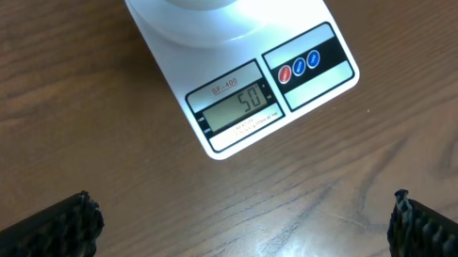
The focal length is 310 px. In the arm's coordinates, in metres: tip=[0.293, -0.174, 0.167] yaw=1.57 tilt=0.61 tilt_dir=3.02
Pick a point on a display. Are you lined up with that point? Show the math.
Display: at (246, 102)
Going straight down, the gripper lands at: (229, 176)
Offset right in the image ≈ 0.012 m
Offset up in the image ≈ 0.063 m
Image right, in the arm's axes = (cos(yaw), sin(yaw)) = (cos(1.57), sin(1.57)) = (0.001, 1.000)
Image up, in the arm's axes = (-sin(yaw), cos(yaw)) = (-1.000, 0.001)
Move = offset right × image right + offset up × image up = 0.012 × (0.001, 1.000) + 0.063 × (-1.000, 0.001) = (-0.063, 0.012) m
New position = tip + move = (0.293, -0.174) + (-0.063, 0.012) = (0.230, -0.162) m
Distance to move = √((-0.063)² + 0.012²) = 0.064 m
Lined up (within 0.02 m)? 0.064 ≥ 0.02, so no
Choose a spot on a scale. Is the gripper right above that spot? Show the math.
Scale: at (254, 59)
Going straight down, the gripper lands at: (229, 176)
Offset right in the image ≈ 0.019 m
Offset up in the image ≈ 0.098 m
Image right, in the arm's axes = (cos(yaw), sin(yaw)) = (cos(1.57), sin(1.57)) = (0.001, 1.000)
Image up, in the arm's axes = (-sin(yaw), cos(yaw)) = (-1.000, 0.001)
Move = offset right × image right + offset up × image up = 0.019 × (0.001, 1.000) + 0.098 × (-1.000, 0.001) = (-0.098, 0.019) m
New position = tip + move = (0.293, -0.174) + (-0.098, 0.019) = (0.195, -0.155) m
Distance to move = √((-0.098)² + 0.019²) = 0.100 m
Lined up (within 0.02 m)? 0.100 ≥ 0.02, so no
